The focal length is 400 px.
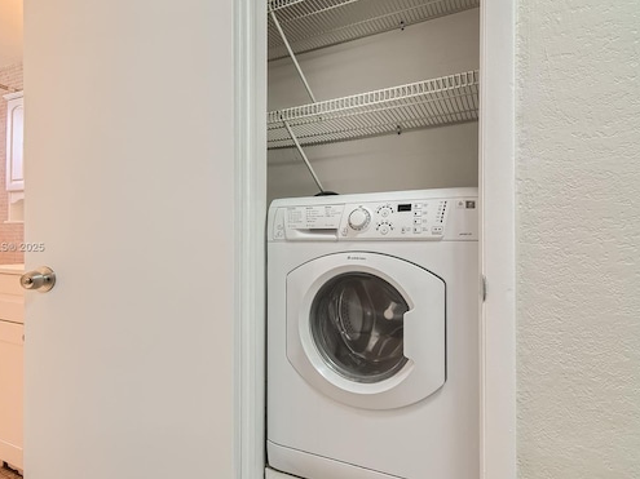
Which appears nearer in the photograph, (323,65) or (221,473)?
(221,473)

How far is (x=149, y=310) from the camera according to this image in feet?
3.14

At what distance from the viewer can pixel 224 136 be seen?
2.99 ft

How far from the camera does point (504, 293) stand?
0.74 m

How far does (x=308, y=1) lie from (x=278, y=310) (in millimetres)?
1174

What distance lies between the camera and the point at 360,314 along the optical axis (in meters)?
1.18

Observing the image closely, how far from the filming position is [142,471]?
3.19 feet

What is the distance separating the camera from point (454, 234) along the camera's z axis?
0.98m

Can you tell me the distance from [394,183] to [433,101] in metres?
0.38

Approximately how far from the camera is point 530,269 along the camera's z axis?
0.73m

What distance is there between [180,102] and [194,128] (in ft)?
0.27

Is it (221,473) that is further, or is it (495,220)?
(221,473)

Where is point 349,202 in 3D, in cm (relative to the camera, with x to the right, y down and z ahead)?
(8, -10, 112)

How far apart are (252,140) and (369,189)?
82cm

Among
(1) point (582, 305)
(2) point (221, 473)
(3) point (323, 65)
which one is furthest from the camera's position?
(3) point (323, 65)

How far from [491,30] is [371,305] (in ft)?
2.35

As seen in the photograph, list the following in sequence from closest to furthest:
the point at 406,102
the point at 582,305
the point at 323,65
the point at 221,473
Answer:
the point at 582,305, the point at 221,473, the point at 406,102, the point at 323,65

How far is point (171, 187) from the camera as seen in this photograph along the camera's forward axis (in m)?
0.95

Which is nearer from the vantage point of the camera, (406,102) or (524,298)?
(524,298)

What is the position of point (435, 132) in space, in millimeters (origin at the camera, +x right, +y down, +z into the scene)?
(447, -421, 1607)

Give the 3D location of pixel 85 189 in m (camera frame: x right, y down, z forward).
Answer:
(-0.63, -0.13, 1.02)

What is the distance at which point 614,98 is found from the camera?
70 cm

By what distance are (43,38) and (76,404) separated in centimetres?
103
